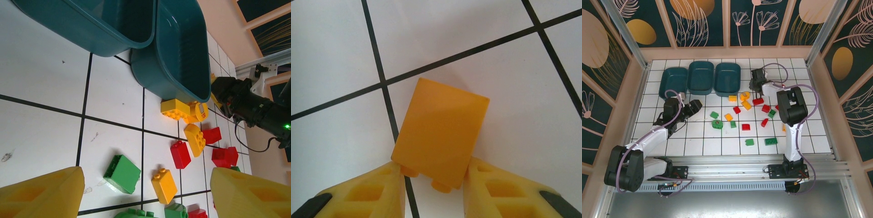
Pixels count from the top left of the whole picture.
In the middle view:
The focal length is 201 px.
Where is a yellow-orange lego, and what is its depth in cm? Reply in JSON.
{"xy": [440, 129], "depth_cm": 8.1}
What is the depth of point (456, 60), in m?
0.122
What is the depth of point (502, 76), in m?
0.114
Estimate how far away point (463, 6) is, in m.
0.129
